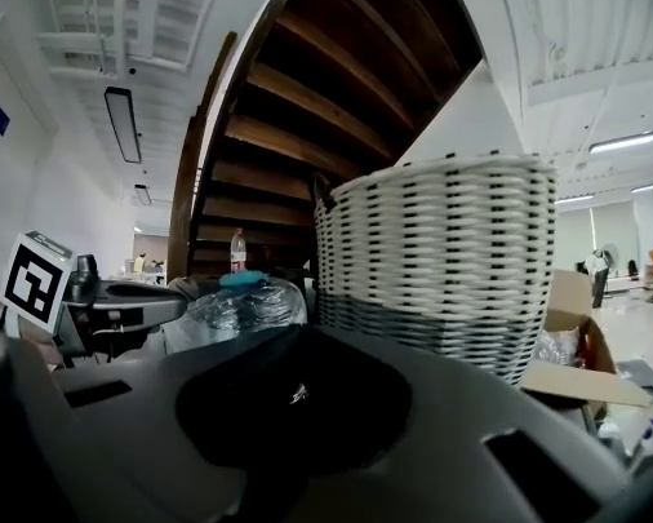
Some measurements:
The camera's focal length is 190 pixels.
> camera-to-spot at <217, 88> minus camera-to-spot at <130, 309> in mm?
It's 679 mm deeper.
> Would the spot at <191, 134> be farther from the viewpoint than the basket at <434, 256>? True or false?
True.
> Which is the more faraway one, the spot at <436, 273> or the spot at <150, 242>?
The spot at <150, 242>, it's more distant.
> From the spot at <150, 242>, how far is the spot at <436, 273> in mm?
They're about 6744 mm apart.
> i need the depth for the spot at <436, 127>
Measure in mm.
Somewhere near 1172 mm.
